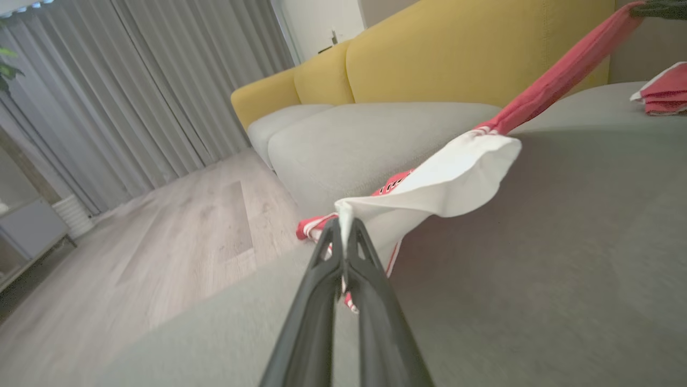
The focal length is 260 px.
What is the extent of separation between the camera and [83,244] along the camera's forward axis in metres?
2.027

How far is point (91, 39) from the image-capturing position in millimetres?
2412

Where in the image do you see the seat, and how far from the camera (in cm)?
(537,257), 20.9 cm

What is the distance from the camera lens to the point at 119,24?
2463 mm

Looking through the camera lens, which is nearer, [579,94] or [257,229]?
[579,94]

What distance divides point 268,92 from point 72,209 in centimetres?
201.6

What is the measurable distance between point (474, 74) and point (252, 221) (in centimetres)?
116.0

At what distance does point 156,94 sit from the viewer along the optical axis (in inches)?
108.71

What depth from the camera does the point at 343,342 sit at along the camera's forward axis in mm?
207

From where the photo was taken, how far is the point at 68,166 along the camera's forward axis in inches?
103.51

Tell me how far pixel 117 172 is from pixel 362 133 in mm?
3279

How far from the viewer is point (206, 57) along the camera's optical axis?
2.836 metres

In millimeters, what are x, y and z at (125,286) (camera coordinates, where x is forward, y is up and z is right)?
(1221, -389, -1045)

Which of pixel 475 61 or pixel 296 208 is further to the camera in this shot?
pixel 296 208

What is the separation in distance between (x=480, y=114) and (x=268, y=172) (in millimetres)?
1660

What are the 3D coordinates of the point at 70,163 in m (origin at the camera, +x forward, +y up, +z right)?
(2.631, 0.436, -2.873)

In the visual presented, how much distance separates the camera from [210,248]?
125.9 centimetres

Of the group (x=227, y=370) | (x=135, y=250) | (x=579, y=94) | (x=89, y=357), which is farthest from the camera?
(x=135, y=250)

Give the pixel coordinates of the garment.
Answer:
(557, 86)
